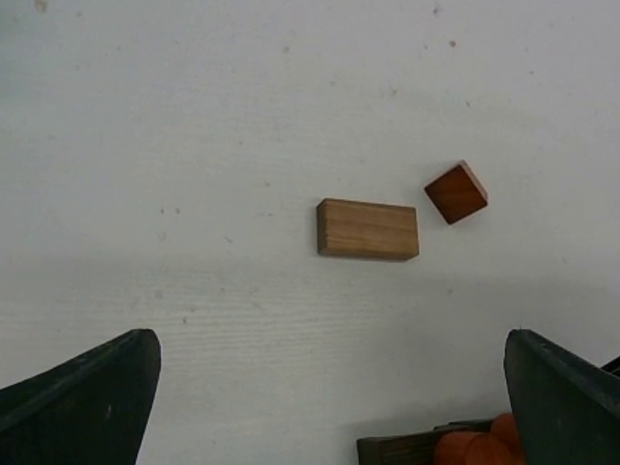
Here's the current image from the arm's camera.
Shifting the reddish-brown wedge block at x=458, y=195 which way, right or left in the camera view, would widen the horizontal gap between it and the light brown rectangular wood block at x=356, y=229? Answer: right
If someone pokes the left side of the reddish-brown wedge block at x=458, y=195 from the camera's perspective, does it slide farther or closer with respect to the light brown rectangular wood block at x=356, y=229? Answer: farther
